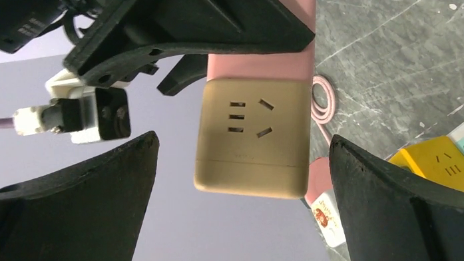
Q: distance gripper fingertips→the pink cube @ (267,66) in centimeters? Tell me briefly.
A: Straight-line range from the fingertips to the pink cube @ (267,66): 4.0 cm.
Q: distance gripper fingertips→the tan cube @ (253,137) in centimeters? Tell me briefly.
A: Straight-line range from the fingertips to the tan cube @ (253,137): 1.1 cm.
